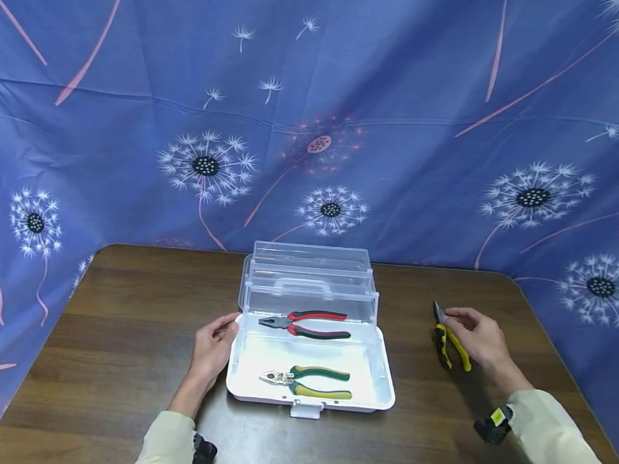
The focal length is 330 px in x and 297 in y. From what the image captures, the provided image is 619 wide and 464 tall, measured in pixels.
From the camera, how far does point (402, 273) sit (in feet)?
2.959

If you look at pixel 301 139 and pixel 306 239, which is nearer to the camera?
pixel 301 139

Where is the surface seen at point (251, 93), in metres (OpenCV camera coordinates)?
(-0.086, -0.229, 0.487)

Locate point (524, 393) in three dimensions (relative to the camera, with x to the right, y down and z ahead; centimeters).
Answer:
(27.8, 23.5, 49.6)

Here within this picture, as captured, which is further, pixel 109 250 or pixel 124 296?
pixel 109 250

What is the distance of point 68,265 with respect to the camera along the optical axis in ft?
2.019

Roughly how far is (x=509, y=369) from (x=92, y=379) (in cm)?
67.8

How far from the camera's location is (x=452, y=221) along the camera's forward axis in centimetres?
78.5

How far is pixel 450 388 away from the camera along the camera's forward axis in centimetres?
67.4

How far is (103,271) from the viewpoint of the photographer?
2.347 ft

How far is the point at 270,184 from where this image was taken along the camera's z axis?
628mm

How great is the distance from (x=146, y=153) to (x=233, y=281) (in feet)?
1.205

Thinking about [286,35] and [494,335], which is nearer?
[286,35]

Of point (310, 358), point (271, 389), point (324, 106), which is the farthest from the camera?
point (310, 358)

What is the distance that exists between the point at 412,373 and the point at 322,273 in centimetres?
27.1

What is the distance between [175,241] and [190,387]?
0.407 metres

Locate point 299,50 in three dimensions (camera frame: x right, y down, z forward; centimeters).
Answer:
(-1.5, -26.9, 44.6)

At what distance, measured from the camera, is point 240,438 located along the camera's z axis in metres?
0.535

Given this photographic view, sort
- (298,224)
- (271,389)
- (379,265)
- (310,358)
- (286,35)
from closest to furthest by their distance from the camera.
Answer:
(286,35), (271,389), (310,358), (298,224), (379,265)

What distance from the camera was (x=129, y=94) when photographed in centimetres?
45.5

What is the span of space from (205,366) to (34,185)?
451mm

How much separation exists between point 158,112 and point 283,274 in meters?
0.443

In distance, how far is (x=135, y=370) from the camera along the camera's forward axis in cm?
57.1
